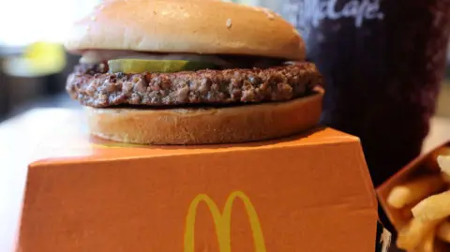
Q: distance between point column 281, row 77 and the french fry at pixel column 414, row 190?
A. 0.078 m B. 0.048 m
A
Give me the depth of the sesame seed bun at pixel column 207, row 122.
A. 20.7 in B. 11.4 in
B
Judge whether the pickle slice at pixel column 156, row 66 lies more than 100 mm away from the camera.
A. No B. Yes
B
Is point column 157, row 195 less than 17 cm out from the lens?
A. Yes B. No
B
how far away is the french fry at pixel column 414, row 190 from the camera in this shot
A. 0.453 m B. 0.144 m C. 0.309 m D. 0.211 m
C
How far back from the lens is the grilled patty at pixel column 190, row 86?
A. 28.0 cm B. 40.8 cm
A
